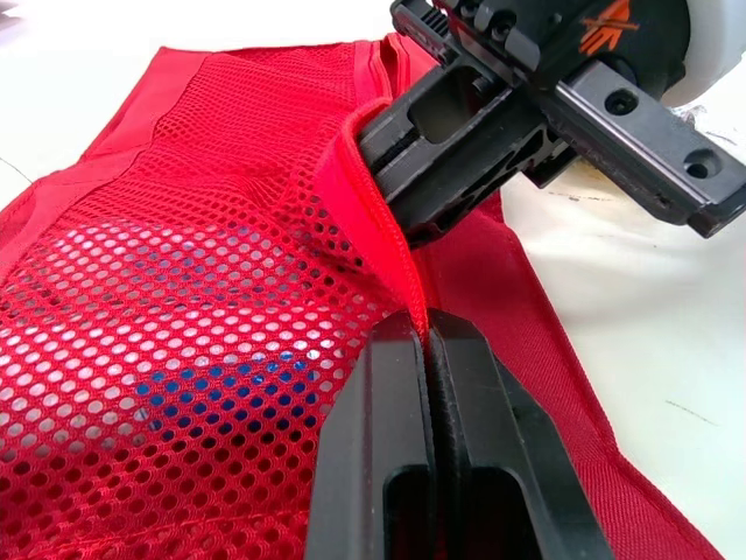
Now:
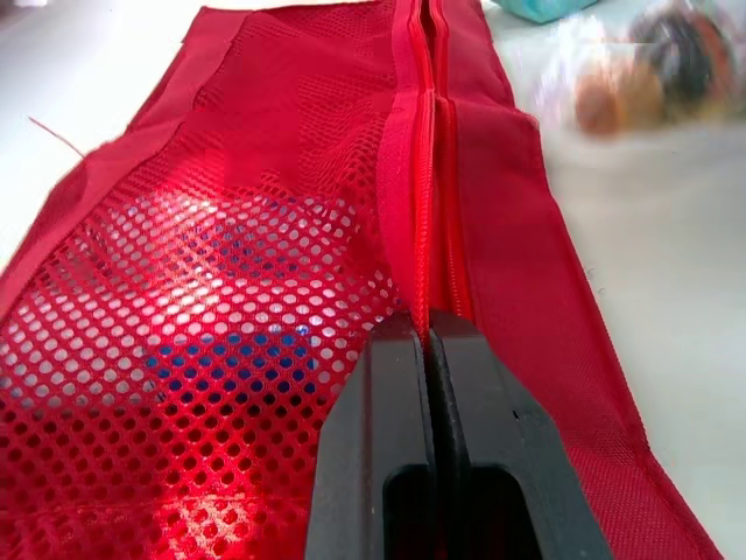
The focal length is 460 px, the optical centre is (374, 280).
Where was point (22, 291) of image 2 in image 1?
out of view
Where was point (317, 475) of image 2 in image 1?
on the gripper
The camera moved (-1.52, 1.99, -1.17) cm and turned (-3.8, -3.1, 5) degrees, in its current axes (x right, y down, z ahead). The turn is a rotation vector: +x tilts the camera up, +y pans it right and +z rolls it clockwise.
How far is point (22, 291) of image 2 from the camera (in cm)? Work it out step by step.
Same point in image 1: out of view, so can't triangulate
Depth by eye ≈ 11.9 cm
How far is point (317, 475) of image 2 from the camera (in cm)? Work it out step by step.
Same point in image 1: it moves with the camera, so can't triangulate
Depth by eye ≈ 5.8 cm
